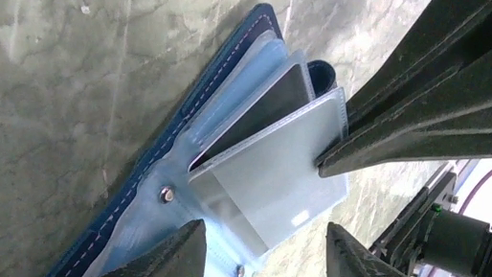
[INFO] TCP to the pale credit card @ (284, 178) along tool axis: 2 centimetres.
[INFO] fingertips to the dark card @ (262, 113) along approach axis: 3 centimetres.
